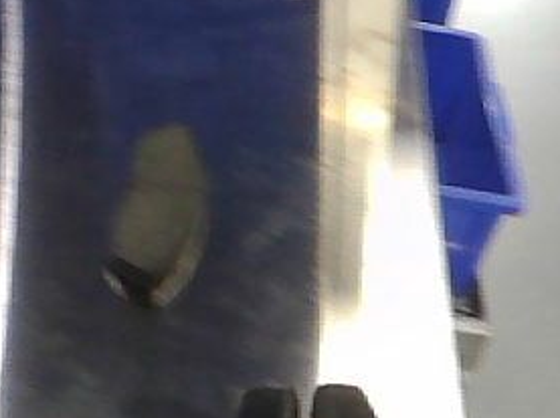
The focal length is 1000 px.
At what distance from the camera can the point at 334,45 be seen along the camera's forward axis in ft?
1.90

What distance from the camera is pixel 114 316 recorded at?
0.42m

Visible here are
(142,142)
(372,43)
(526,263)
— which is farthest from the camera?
(526,263)

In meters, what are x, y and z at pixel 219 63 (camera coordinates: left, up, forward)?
(0.034, 0.082, 0.563)

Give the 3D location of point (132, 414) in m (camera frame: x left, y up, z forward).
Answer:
(0.056, -0.078, 0.380)

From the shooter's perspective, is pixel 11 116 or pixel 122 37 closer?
pixel 11 116

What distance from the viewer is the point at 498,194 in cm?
109.1

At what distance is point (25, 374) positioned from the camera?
0.39 meters

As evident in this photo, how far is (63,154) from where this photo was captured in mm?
499

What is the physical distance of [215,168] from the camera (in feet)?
1.61

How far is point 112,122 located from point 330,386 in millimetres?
411

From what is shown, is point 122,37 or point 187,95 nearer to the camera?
point 187,95

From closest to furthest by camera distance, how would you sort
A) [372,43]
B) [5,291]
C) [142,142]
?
[5,291]
[142,142]
[372,43]

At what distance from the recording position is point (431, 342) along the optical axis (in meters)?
0.41

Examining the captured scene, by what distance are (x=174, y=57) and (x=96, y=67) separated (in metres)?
0.04

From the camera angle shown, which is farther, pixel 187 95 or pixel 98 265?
pixel 187 95

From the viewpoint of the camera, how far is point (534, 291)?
1544mm

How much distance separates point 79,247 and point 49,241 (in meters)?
0.01

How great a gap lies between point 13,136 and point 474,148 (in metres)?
0.87

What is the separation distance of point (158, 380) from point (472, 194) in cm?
73.8

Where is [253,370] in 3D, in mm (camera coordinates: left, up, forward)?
(10, -64, 397)

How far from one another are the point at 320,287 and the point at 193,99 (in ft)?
0.51

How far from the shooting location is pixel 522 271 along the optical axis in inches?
61.93
